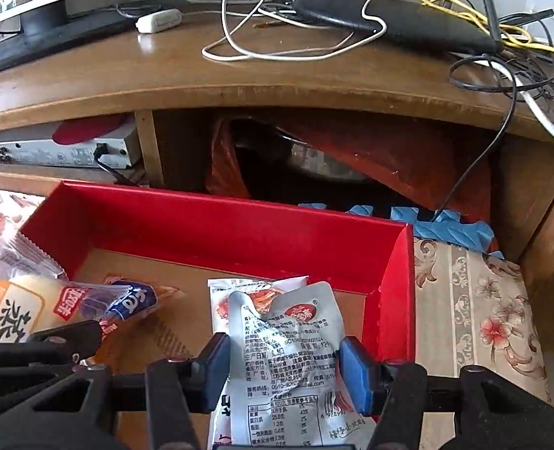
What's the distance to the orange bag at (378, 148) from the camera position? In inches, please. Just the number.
13.7
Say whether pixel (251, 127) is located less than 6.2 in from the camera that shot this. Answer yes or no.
No
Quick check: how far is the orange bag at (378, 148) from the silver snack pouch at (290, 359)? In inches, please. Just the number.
10.7
